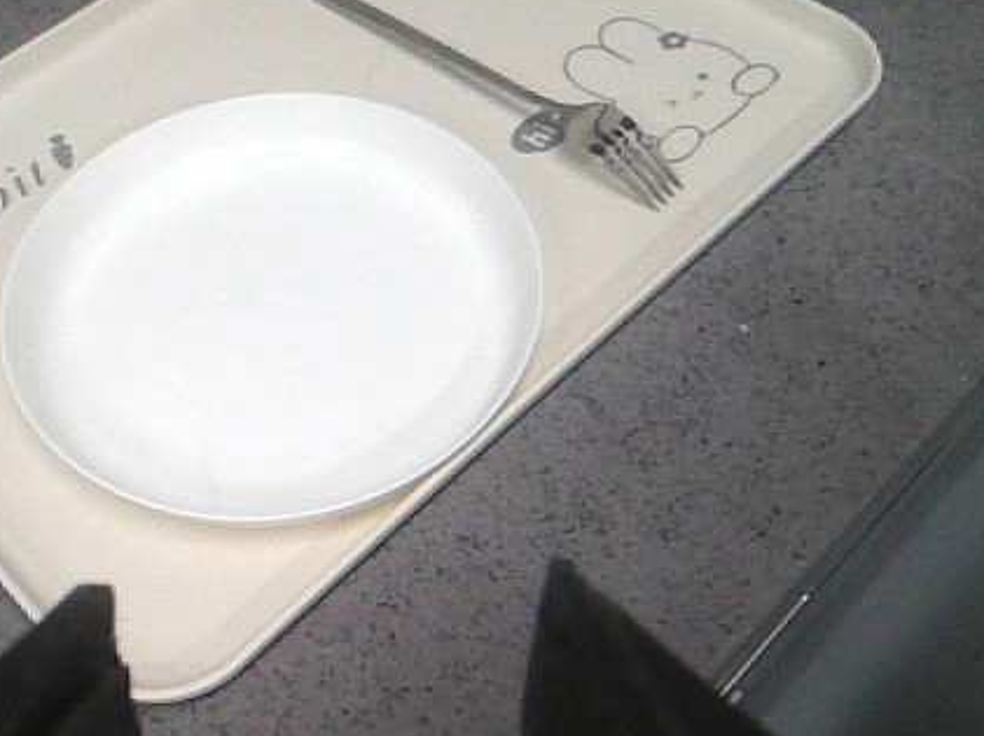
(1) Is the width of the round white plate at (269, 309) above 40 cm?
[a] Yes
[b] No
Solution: b
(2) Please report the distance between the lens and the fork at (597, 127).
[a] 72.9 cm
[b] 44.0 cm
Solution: b
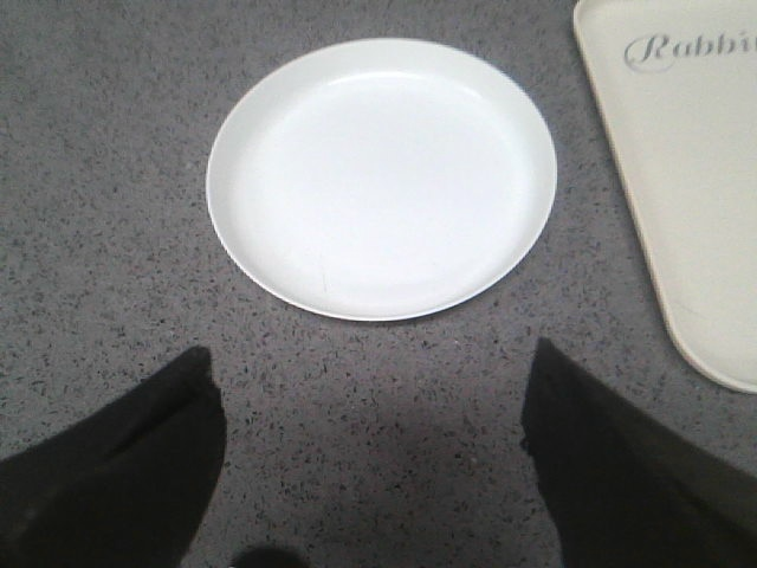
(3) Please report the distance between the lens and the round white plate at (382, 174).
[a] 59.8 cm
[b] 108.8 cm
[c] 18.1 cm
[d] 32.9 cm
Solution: d
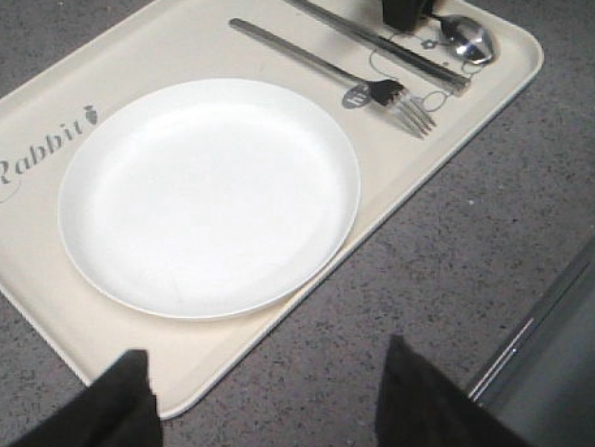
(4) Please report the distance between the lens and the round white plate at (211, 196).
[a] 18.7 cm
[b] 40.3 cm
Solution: b
